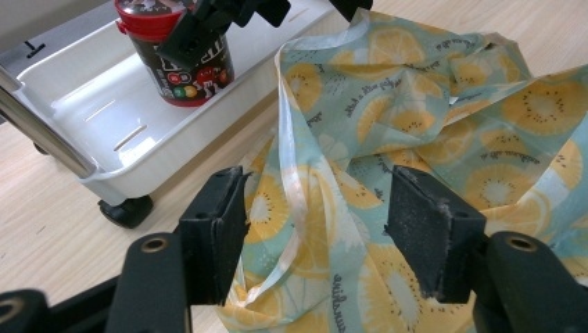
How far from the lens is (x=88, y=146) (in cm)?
29.2

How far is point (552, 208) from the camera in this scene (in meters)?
0.143

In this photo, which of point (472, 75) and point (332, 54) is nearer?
point (332, 54)

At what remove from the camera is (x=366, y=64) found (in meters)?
0.207

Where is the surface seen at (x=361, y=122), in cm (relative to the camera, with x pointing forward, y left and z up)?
(22.4, -5.0, 3.3)

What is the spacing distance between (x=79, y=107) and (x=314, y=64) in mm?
276

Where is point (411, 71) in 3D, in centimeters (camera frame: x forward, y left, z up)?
(22.2, -8.7, 7.0)

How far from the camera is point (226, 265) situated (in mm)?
81

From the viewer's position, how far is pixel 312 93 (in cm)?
21.8

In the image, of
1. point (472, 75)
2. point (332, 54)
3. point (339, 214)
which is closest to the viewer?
point (339, 214)

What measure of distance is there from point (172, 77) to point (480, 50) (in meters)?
0.249

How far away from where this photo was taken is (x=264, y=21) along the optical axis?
1.230 feet

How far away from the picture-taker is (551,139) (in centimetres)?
21.2

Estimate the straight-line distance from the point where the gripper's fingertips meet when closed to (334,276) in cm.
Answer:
3.5

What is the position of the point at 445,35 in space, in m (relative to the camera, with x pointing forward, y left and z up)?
(0.227, -0.115, 0.100)

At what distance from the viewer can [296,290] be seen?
14.4cm

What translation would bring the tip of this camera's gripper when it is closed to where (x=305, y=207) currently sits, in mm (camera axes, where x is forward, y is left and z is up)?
(14, 5, -10)

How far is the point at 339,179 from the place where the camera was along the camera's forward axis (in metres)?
0.177

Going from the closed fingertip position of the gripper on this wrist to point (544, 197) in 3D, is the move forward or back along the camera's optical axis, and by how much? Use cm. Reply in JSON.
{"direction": "forward", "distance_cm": 2.9}

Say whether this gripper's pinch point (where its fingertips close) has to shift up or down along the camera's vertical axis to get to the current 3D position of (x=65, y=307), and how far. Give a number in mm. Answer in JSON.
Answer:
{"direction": "down", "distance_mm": 21}

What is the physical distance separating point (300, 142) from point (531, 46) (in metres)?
0.338

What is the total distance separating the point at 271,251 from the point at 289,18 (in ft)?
0.983

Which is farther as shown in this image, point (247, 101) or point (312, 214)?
point (247, 101)

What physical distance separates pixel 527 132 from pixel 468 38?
0.275 ft

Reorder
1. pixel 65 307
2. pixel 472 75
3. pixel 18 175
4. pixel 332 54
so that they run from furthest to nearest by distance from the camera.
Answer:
pixel 18 175
pixel 472 75
pixel 332 54
pixel 65 307

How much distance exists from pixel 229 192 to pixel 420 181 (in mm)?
58
